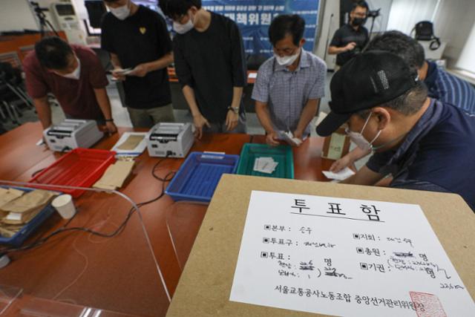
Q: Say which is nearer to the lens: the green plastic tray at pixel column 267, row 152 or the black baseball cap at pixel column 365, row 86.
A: I'd say the black baseball cap.
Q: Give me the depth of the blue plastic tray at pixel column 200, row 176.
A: 115.7 centimeters.
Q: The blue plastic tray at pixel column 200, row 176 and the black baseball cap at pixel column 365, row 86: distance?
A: I'd say 71.6 centimeters.
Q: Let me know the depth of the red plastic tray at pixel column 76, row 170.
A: That's 119.7 centimeters.
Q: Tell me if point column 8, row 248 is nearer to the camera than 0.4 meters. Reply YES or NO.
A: NO
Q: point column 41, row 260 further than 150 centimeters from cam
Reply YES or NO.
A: NO
